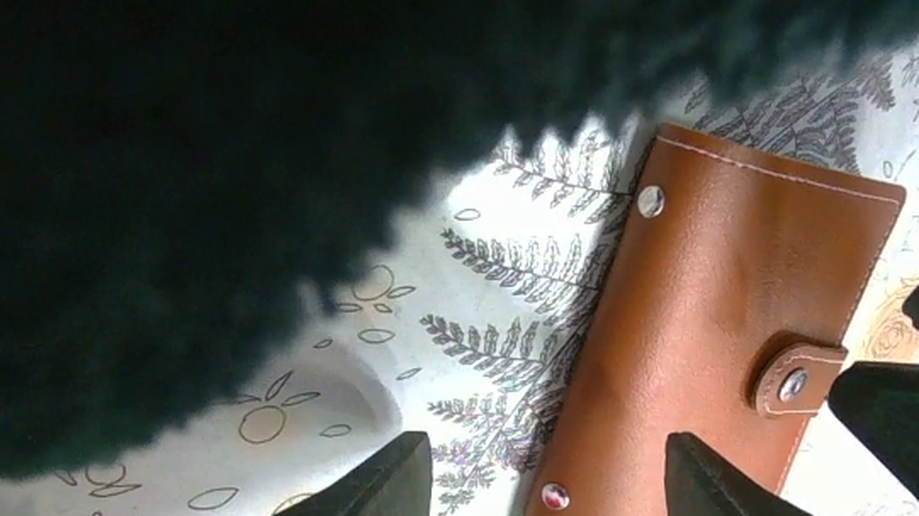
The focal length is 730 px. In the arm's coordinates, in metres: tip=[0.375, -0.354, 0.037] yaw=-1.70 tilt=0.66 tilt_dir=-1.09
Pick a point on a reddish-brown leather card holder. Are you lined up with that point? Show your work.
Reddish-brown leather card holder: pixel (755, 236)
Spot straight below the gripper: (500, 389)
Offset right in the picture: about 0.052 m
Offset up in the picture: about 0.033 m
Picture right, in the arm's axes = (cos(yaw), sin(yaw)) = (cos(-1.70), sin(-1.70)) = (-0.129, -0.992)
Picture up, in the arm's axes = (-sin(yaw), cos(yaw)) = (0.992, -0.129)
Move = offset right * picture right + offset up * picture up = 0.052 * (-0.129, -0.992) + 0.033 * (0.992, -0.129) = (0.026, -0.056) m
New position = tip + move = (0.375, -0.354) + (0.026, -0.056) = (0.401, -0.410) m
Length of the move = sqrt(0.026^2 + (-0.056)^2) = 0.062 m
Lined up (within 0.02 m)? 0.062 >= 0.02, so no
